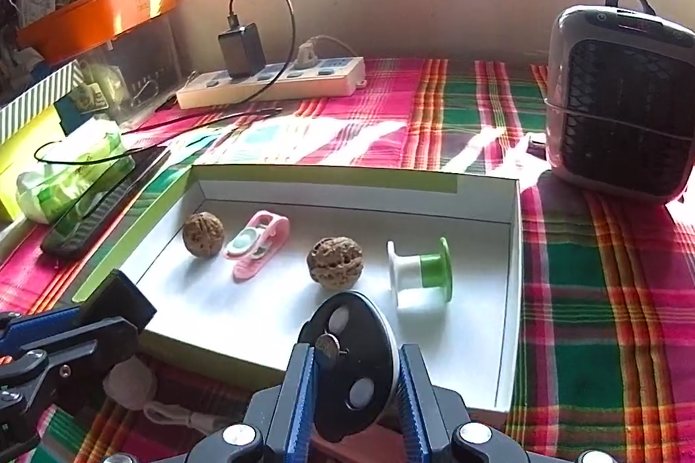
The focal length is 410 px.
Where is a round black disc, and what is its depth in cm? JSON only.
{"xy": [350, 365], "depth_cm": 11.6}
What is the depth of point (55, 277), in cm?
28.5
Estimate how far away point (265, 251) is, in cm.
25.4
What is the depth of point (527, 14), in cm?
44.4
